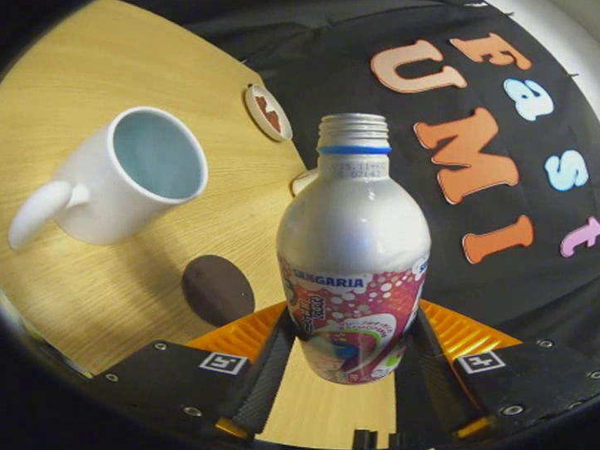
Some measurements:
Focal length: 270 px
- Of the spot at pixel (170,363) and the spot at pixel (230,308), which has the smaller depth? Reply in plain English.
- Between the spot at pixel (170,363) and the spot at pixel (230,308), the lens is nearest to the spot at pixel (170,363).
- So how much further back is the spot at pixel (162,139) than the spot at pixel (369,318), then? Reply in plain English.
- The range offset of the spot at pixel (162,139) beyond the spot at pixel (369,318) is 75 mm.
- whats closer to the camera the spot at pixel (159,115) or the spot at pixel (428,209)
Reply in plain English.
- Between the spot at pixel (159,115) and the spot at pixel (428,209), the one that comes first in depth is the spot at pixel (159,115).
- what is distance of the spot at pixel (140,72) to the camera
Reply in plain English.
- Along the camera's viewing axis, the spot at pixel (140,72) is 244 mm out.
